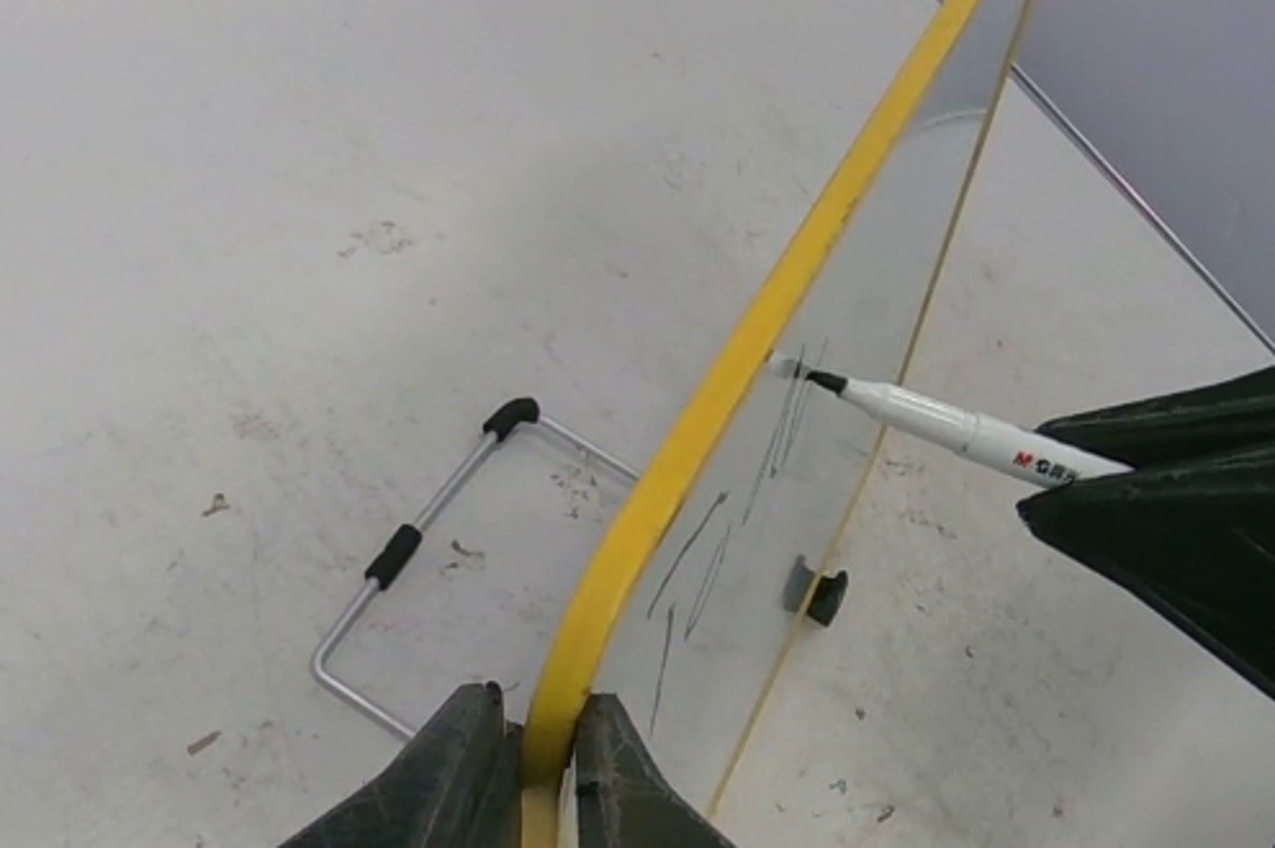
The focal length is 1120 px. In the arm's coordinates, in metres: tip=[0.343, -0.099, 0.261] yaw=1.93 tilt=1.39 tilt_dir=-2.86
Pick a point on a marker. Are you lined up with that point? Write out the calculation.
Marker: at (990, 443)
Spot straight below the gripper: (541, 712)
Gap right in the image ≈ 0.104 m
Gap up in the image ≈ 0.083 m
Image right, in the arm's axes = (cos(yaw), sin(yaw)) = (cos(1.93), sin(1.93)) = (-0.352, 0.936)
Image up, in the arm's axes = (-sin(yaw), cos(yaw)) = (-0.936, -0.352)
Move = gap right · image right + gap up · image up = 0.104 · (-0.352, 0.936) + 0.083 · (-0.936, -0.352) = (-0.114, 0.068) m
Goal = tip + move = (0.343, -0.099) + (-0.114, 0.068) = (0.229, -0.031) m
Length of the move = √((-0.114)² + 0.068²) = 0.133 m
Lined up (within 0.02 m)? 0.133 ≥ 0.02, so no
